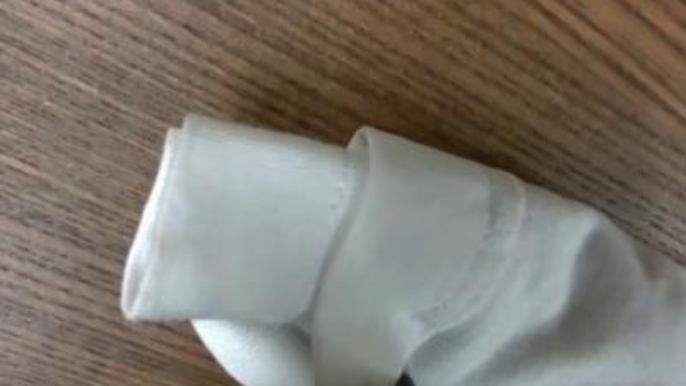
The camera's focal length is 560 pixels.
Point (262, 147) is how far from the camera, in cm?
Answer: 8.0 cm
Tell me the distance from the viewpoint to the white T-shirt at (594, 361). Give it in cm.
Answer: 9.5 cm
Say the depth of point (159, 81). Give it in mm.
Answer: 82 mm
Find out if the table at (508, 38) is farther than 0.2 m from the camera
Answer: Nope
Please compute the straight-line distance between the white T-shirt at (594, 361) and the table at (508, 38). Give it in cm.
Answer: 5.8 cm
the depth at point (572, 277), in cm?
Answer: 9.2 cm
